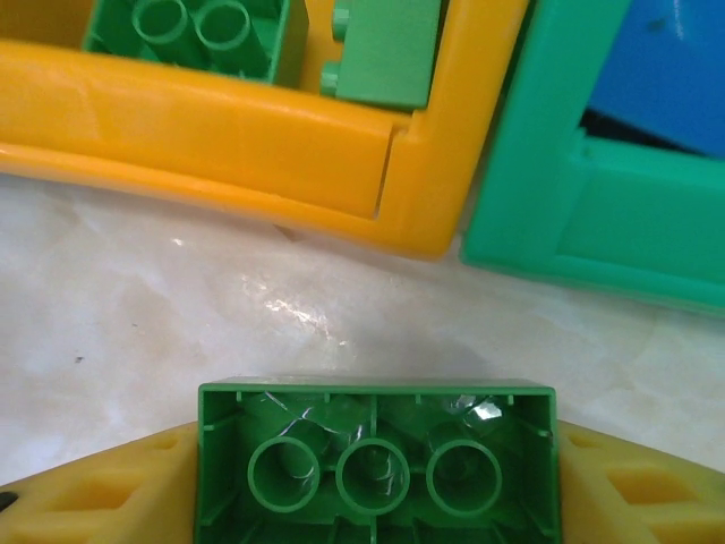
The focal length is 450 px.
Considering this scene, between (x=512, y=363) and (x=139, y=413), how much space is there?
3.88 inches

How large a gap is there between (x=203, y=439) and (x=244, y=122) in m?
0.06

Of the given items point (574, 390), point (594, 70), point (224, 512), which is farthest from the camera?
point (574, 390)

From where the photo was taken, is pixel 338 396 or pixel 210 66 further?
pixel 210 66

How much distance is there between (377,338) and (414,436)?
3.6cm

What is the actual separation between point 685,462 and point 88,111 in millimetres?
125

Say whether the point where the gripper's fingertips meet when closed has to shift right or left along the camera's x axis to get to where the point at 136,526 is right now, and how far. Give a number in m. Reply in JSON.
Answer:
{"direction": "left", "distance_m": 0.033}

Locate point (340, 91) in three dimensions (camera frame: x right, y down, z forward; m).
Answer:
(-0.005, -0.038, 0.092)

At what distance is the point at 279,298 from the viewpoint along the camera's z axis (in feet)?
0.40

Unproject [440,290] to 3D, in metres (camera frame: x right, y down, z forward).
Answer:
(0.020, 0.004, 0.117)

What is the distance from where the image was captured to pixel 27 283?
126mm

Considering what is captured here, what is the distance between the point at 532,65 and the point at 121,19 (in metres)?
0.10

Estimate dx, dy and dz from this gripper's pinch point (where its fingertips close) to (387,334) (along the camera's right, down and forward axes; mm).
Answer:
(6, -20, 23)

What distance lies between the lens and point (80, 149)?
0.09 metres

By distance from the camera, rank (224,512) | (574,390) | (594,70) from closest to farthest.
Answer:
(594,70)
(224,512)
(574,390)

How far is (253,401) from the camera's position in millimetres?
88

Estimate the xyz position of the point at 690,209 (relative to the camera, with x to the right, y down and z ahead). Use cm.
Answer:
(5.4, -1.1, 7.3)

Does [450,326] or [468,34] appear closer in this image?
[468,34]

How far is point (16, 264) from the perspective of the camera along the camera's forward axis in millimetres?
128

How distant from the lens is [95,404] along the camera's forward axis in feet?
0.39

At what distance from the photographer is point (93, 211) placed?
12.9cm

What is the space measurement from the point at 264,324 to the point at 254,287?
11mm

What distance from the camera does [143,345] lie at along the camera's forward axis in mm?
121

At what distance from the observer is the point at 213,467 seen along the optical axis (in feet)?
0.27

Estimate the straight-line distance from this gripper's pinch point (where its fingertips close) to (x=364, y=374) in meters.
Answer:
0.02

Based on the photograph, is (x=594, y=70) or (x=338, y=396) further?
(x=338, y=396)

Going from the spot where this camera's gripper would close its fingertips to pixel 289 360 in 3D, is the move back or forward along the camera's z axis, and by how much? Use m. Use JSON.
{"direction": "forward", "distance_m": 0.024}
